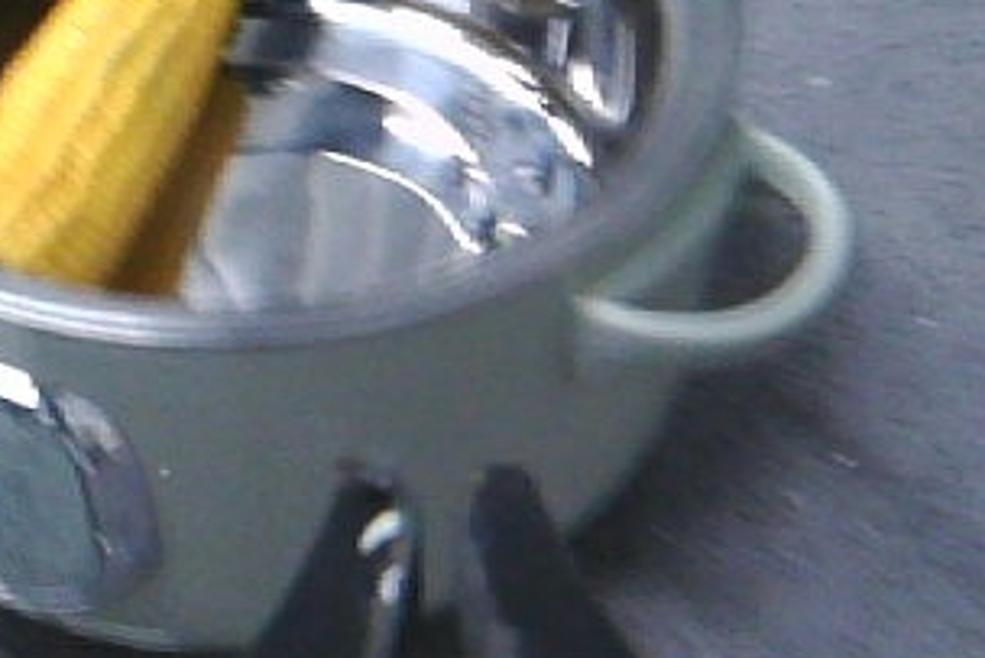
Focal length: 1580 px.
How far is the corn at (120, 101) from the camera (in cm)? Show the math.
True size ≈ 4.9 cm
Opposite edges: (23, 46), (186, 139)
Size in pixels = √((186 - 23)² + (139 - 46)²) = 188 px
Depth = focal length × true size / size in pixels = 1580 × 4.9 / 188 = 41.2 cm
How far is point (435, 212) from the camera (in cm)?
46.6
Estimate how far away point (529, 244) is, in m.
0.32
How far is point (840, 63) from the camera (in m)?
0.57
